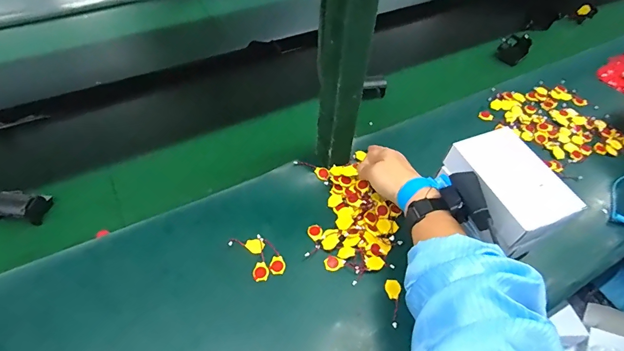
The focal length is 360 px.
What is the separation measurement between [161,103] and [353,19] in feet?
1.448

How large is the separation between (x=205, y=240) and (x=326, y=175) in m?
0.200

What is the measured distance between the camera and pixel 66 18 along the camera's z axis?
84.8cm

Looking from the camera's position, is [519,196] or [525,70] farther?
[525,70]

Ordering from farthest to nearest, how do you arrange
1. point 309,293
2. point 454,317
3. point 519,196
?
point 309,293 > point 519,196 > point 454,317

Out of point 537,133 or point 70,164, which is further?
point 537,133

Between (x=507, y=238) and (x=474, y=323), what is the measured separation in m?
0.179

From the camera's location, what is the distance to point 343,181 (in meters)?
0.536

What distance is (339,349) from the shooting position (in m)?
0.431

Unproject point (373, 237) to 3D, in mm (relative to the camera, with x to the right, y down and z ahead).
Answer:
(84, 86, 494)

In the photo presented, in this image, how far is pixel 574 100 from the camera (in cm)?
72.6

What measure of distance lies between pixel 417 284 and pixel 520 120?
0.475 m

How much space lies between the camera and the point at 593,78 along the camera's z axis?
78.6cm

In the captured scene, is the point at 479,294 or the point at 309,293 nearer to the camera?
the point at 479,294

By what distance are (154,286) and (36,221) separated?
0.205 meters

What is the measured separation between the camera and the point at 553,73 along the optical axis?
77.6 cm

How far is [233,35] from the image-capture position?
925 millimetres

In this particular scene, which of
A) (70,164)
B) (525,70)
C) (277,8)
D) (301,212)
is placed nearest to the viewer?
(301,212)

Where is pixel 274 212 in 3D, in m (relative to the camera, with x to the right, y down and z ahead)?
(-0.054, 0.054, 0.518)

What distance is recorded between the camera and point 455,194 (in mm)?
409

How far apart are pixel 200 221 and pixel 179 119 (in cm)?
26.6

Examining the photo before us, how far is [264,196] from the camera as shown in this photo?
1.733 feet

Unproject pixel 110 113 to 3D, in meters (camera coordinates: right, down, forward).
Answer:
(-0.360, -0.111, 0.640)
